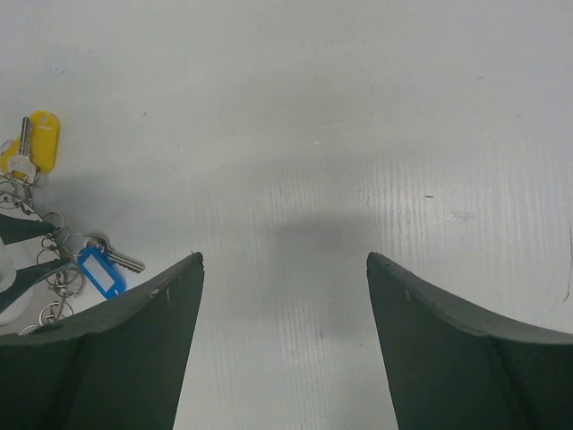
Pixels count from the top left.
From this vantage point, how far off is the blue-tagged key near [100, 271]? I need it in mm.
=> Roughly 267 millimetres from the viewpoint.
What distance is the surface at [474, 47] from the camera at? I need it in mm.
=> It's about 224 millimetres away.
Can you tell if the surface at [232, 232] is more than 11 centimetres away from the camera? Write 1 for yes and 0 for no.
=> 1
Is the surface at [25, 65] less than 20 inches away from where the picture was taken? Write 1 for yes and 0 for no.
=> 1
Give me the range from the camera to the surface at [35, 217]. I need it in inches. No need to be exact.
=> I'd estimate 11 inches.
